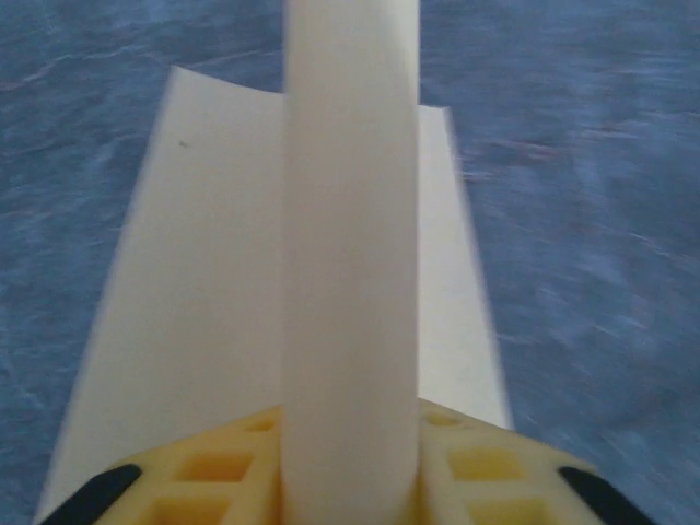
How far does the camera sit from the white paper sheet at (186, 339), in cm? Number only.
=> 10.4
